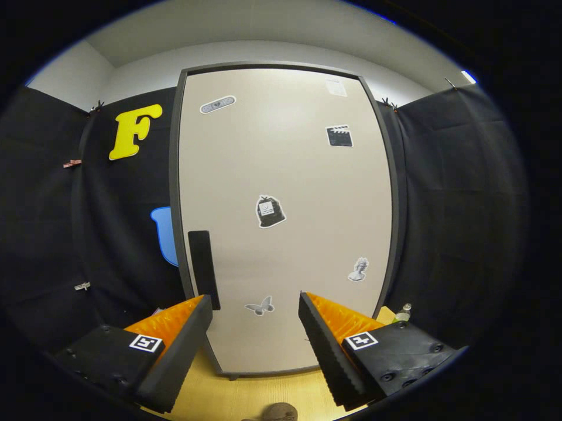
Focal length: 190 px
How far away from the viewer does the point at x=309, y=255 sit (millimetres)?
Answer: ~280 mm
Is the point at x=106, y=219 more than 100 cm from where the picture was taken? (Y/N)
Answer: N
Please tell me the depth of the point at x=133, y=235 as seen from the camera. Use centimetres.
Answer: ~65.2 cm
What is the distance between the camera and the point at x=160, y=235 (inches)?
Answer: ~25.5 in
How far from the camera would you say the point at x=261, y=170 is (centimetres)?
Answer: ~26.8 cm
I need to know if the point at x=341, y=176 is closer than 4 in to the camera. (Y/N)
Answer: N
